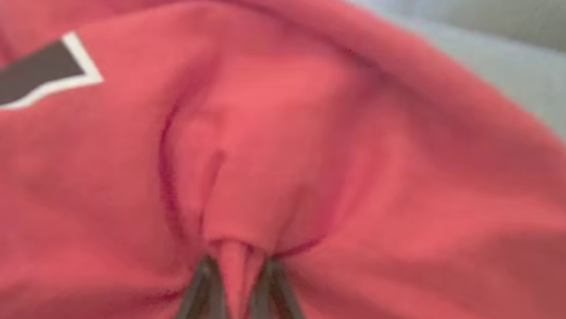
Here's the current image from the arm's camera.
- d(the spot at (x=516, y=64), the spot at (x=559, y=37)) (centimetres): 21.8
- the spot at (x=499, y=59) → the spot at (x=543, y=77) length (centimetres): 1.9
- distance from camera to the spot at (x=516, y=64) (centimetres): 21.2
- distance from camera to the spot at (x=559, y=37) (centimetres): 38.8
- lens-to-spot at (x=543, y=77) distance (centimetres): 20.7
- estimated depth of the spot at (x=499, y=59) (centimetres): 21.4
